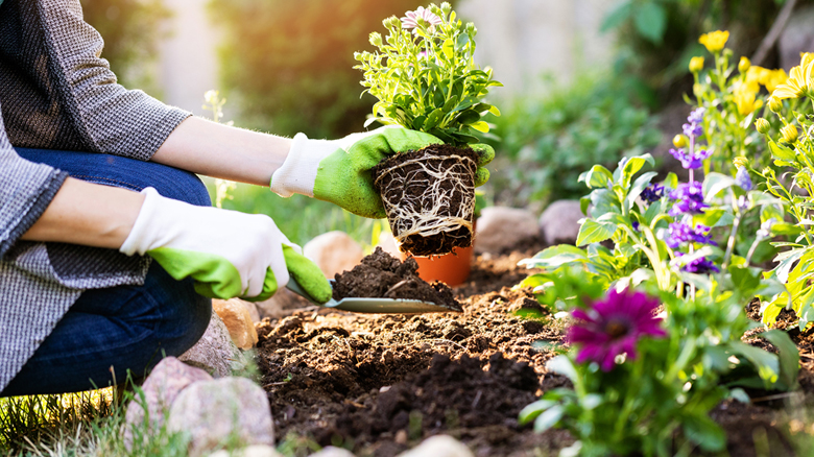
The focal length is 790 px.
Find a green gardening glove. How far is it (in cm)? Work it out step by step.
Position in the image: (354, 166)
Endpoints: (272, 178), (492, 149)
Span in pixels = √((492 − 272)² + (178 − 149)²) = 222 px
Actual span ≈ 20.8 cm
Depth = focal length × actual span / span in pixels = 790 × 20.8 / 222 = 74.0 cm
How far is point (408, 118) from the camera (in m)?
0.748
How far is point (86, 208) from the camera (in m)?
0.572
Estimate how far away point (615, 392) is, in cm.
48.9
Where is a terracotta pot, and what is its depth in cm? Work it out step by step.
Position in the image: (446, 265)
Endpoints: (402, 261), (471, 262)
Span in pixels = √((471 − 402)² + (262 − 261)²) = 69 px
Actual span ≈ 8.8 cm
Depth = focal length × actual span / span in pixels = 790 × 8.8 / 69 = 100.8 cm
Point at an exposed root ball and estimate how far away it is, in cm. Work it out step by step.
Position in the image: (429, 197)
Endpoints: (424, 148), (435, 255)
Span in pixels = √((435 − 424)² + (255 − 148)²) = 108 px
Actual span ≈ 9.7 cm
Depth = focal length × actual span / span in pixels = 790 × 9.7 / 108 = 71.0 cm
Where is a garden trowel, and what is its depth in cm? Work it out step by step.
Position in the image: (376, 303)
Endpoints: (286, 286), (461, 311)
Span in pixels = √((461 − 286)² + (311 − 286)²) = 177 px
Actual span ≈ 15.4 cm
Depth = focal length × actual span / span in pixels = 790 × 15.4 / 177 = 68.7 cm
